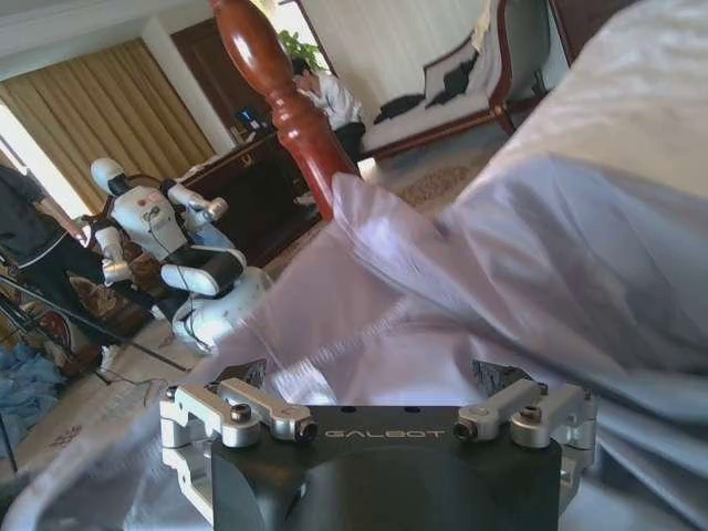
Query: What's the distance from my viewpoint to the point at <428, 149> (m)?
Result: 3.875 meters.
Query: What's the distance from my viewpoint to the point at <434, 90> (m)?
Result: 3.634 meters.
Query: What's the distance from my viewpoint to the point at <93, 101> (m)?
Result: 4.562 meters.
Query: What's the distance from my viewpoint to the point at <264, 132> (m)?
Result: 3.395 meters.
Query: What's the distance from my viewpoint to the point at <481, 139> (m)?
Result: 3.296 meters.
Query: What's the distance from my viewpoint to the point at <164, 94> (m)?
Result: 4.967 meters.
